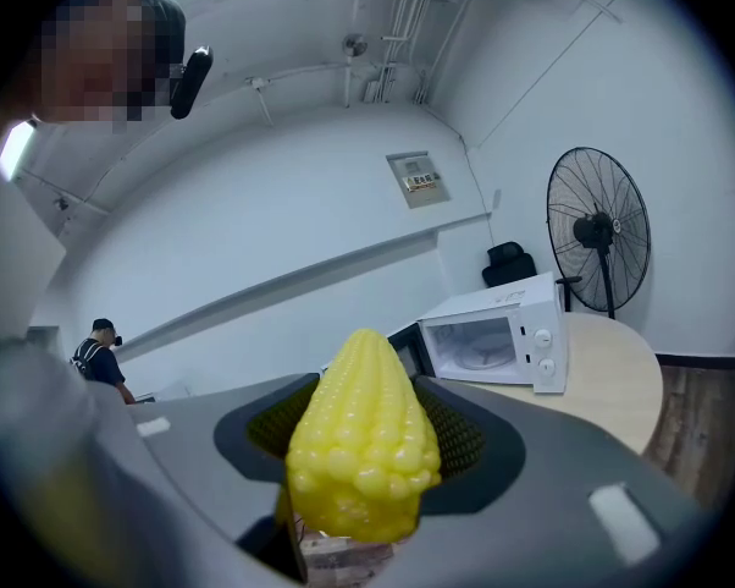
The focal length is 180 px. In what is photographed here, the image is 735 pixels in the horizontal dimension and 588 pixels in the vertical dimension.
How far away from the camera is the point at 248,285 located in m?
1.195

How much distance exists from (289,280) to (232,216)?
69.5cm

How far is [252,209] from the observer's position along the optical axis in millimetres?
1222

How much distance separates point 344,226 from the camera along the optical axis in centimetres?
130.9

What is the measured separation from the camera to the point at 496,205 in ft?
4.713

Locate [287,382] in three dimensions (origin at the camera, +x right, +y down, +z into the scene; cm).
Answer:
(-4.5, 5.0, 9.5)

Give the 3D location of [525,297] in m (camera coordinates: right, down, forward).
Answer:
(0.393, 0.011, 0.376)

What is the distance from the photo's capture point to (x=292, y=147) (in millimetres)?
1281

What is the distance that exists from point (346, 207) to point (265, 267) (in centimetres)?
74.2

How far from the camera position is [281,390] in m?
0.084

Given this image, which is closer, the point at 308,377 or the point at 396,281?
the point at 308,377

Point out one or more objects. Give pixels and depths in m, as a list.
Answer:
- corn (359, 434): 0.074 m

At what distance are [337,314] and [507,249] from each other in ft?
5.118

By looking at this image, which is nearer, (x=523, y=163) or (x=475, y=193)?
(x=523, y=163)

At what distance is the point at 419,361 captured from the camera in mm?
626

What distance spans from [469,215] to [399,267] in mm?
813

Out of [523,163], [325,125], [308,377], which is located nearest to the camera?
[308,377]

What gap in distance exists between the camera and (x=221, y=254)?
117.5 cm
